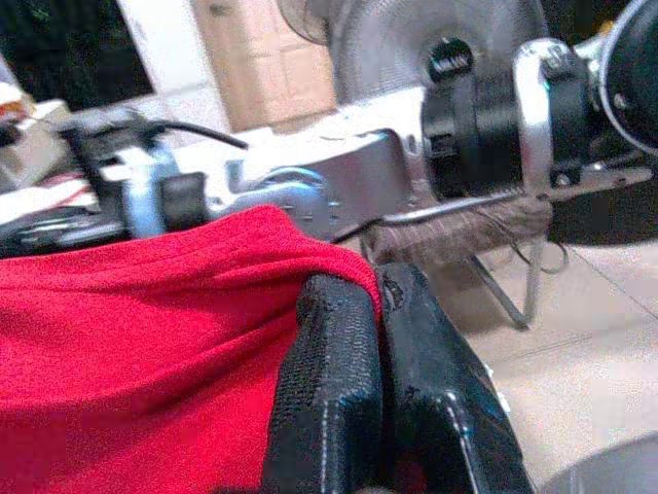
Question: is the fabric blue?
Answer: no, it's red.

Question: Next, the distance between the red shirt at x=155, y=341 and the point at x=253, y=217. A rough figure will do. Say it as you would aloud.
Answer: four centimetres

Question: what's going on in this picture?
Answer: a black gripper is pinching a piece of red fabric, with robot arms, a fan and a tiled floor behind it.

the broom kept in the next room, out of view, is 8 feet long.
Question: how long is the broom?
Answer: 8 feet

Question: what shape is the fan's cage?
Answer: the fan's cage is round.

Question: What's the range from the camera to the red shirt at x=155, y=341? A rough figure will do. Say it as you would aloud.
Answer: eleven centimetres

